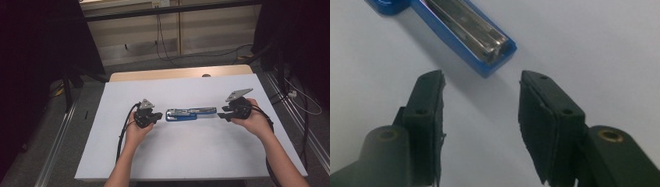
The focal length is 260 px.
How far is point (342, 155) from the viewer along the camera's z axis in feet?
0.458

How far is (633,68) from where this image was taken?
0.649 feet

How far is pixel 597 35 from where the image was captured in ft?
0.663

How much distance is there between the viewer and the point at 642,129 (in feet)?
0.599

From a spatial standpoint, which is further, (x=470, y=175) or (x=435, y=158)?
(x=470, y=175)

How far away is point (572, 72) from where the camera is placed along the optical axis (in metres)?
0.187

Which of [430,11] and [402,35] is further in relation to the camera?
[402,35]

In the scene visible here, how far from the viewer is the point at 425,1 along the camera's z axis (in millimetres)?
146

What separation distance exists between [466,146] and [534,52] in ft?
0.262

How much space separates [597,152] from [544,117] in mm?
18

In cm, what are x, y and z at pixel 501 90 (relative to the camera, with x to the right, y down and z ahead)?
(0.4, -0.2, 17.3)

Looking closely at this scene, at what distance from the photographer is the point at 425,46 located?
0.565ft

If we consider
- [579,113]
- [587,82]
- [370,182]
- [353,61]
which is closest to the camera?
[370,182]

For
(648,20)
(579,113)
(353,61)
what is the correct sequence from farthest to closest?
(648,20) > (353,61) > (579,113)

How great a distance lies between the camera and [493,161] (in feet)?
0.513

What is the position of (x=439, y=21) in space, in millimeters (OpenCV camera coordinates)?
(-31, -41, 143)

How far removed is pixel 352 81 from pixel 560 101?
0.131m

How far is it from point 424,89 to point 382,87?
0.274 ft

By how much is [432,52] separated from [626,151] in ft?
0.437

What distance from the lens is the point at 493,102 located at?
169mm

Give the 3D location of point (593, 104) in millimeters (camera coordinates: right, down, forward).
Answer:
(63, 6, 182)

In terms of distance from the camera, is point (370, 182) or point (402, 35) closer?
point (370, 182)
